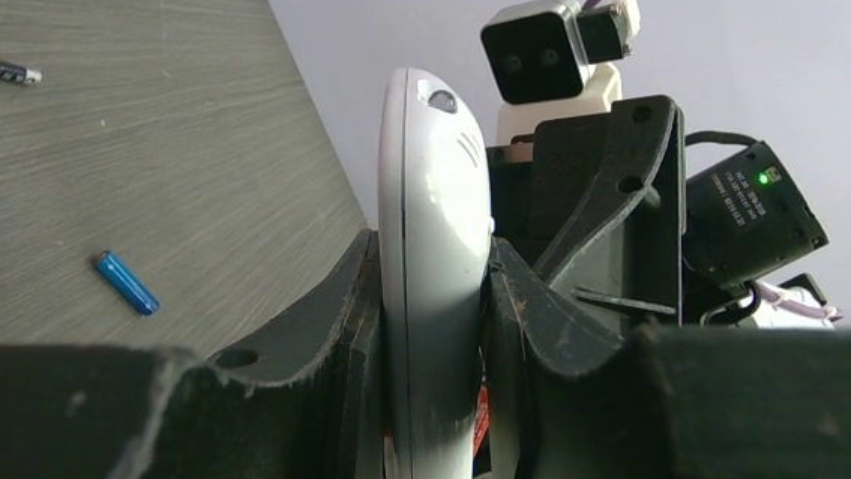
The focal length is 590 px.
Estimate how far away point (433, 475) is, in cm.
12.8
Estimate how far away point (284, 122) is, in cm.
61.8
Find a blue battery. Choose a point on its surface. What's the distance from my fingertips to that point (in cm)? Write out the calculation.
Where the fingertips would meet: at (436, 248), depth ≈ 14.9 cm
Blue battery: at (107, 262), depth ≈ 31.0 cm
Forward = object depth - fingertip depth = 31.0 - 14.9 = 16.1 cm
Right of the fingertips ≈ -17.8 cm
Down from the fingertips ≈ 2.7 cm
Straight-line distance = sqrt(forward^2 + right^2 + down^2) = sqrt(16.1^2 + (-17.8)^2 + 2.7^2) = 24.2 cm
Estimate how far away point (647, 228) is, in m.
0.206
